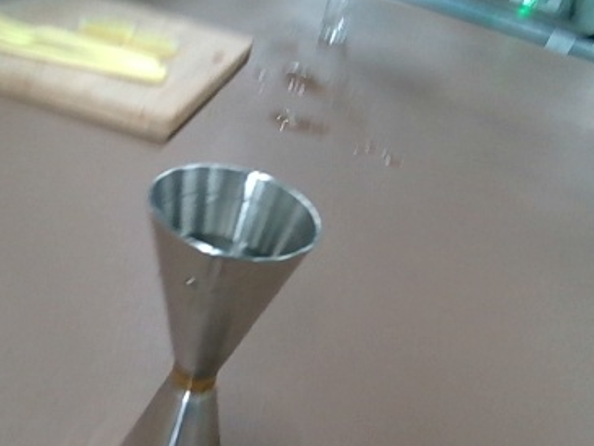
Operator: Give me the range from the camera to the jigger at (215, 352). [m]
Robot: It's 0.182 m away.
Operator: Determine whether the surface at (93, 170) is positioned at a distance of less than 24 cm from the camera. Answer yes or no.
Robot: no
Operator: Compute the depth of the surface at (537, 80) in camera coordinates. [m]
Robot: Looks like 1.217 m.
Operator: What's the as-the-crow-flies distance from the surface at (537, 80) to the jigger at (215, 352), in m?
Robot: 1.173 m or so.
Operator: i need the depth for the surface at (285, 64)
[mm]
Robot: 799 mm or so.
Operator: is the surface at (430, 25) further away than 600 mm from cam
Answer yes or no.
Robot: yes
